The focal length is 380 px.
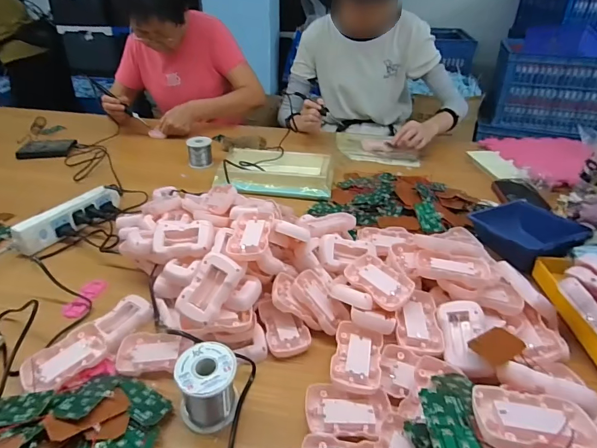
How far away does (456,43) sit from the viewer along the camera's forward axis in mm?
2311

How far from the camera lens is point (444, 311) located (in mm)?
502

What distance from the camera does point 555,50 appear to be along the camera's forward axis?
183.1 centimetres

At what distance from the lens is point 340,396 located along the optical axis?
1.423 ft

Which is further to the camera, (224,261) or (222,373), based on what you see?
(224,261)

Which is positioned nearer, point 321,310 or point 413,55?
point 321,310

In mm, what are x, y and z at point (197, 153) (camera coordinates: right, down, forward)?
(-251, -175, 910)

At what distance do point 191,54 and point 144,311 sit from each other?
866mm

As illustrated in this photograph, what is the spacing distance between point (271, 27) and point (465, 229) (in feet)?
6.625

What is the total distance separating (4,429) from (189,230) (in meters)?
0.286

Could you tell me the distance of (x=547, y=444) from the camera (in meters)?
0.316

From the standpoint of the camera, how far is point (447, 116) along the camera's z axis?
1.043m

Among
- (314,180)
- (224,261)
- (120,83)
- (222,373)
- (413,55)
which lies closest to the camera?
(222,373)

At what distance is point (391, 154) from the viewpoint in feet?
3.338

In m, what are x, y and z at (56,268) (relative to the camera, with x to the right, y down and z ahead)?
(-0.374, 0.068, 0.570)

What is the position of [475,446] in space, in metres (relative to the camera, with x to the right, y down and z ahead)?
(0.142, 0.178, 0.330)

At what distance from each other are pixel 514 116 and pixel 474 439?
217.8 centimetres

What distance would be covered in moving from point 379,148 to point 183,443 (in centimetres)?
82.9

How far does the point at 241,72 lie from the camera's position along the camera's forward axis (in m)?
1.139

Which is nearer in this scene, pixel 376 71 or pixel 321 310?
pixel 321 310

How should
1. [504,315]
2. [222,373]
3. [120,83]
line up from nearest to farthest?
[222,373] < [504,315] < [120,83]

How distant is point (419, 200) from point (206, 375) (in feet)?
1.750

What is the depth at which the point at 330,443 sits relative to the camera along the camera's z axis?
1.288 feet
